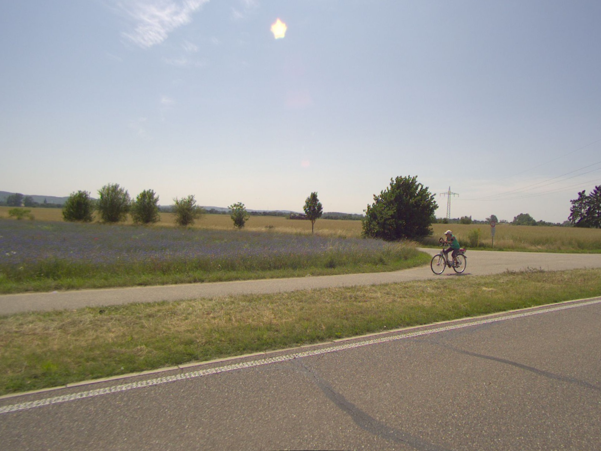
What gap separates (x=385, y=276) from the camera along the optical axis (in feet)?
37.7

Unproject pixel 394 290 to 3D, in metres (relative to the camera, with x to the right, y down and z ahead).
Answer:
(2.29, 1.52, 8.86)

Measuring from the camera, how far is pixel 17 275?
953cm

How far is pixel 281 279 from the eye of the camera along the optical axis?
34.9 ft

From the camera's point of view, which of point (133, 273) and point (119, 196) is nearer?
point (133, 273)

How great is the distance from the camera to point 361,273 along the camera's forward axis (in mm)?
12175

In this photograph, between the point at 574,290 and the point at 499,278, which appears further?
the point at 499,278

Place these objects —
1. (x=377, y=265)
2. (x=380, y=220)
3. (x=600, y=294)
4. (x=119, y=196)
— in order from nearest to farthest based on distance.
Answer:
(x=600, y=294)
(x=377, y=265)
(x=380, y=220)
(x=119, y=196)

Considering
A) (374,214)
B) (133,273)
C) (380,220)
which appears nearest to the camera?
(133,273)

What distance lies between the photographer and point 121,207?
55.0 m

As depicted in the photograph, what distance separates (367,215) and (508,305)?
3279 cm

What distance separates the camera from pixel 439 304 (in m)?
6.89

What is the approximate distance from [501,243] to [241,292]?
31.9 m

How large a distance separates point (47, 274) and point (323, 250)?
8798mm

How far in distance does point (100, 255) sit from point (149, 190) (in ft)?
145

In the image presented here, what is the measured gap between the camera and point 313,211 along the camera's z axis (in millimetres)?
41903

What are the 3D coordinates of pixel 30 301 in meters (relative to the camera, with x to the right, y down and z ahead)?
(-5.28, 1.42, 7.41)

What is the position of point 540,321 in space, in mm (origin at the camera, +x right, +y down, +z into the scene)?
(3955, 1518, 5954)

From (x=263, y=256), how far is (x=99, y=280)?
5.24 m

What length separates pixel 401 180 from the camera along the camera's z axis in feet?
123

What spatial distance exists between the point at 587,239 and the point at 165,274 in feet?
135

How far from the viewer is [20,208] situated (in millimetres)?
64803

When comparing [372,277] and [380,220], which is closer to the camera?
[372,277]
